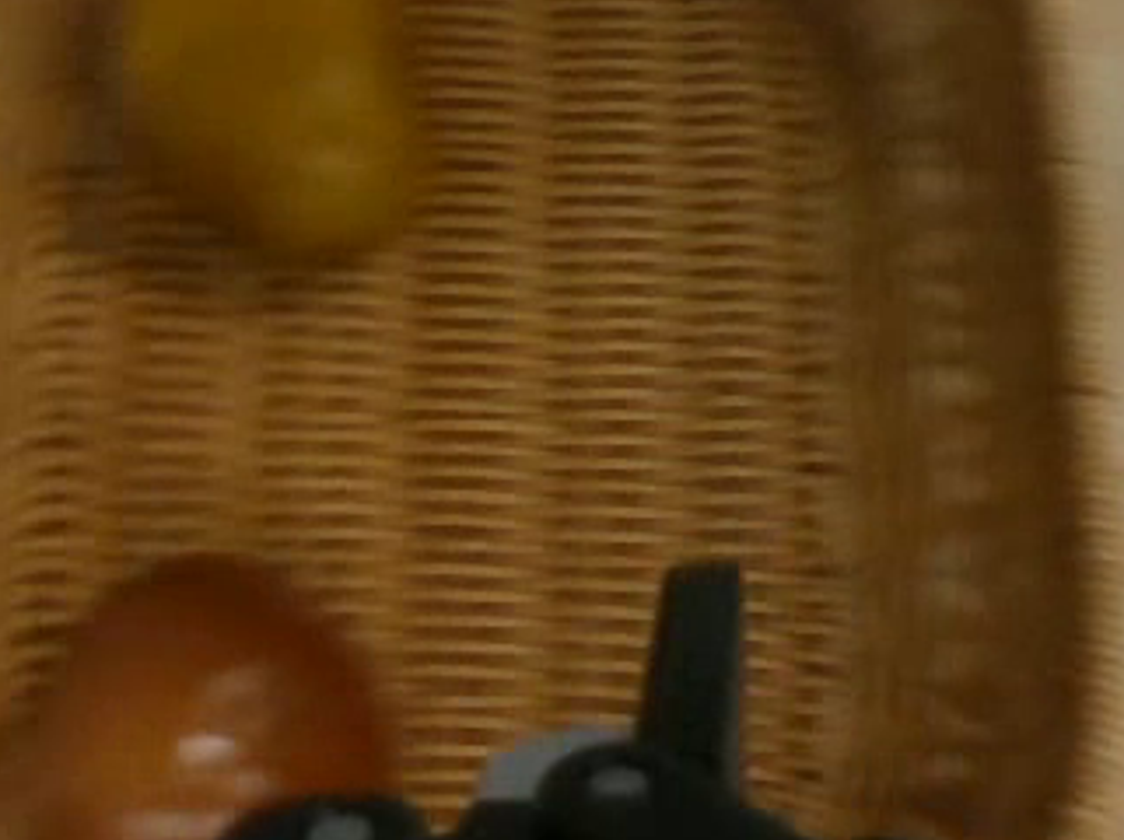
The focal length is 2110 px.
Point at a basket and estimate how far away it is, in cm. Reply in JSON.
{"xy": [723, 299], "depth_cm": 45.6}
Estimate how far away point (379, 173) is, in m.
0.422
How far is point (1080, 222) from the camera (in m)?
0.410
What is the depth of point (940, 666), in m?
0.425
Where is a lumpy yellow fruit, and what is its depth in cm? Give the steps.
Location: (264, 64)
Opposite edges: (122, 76), (398, 30)
Apparent span = √((398 - 122)² + (76 - 30)²) = 280 px
Physical span ≈ 5.4 cm
Distance = focal length · physical span / apparent span = 2110 · 5.4 / 280 = 40.7 cm
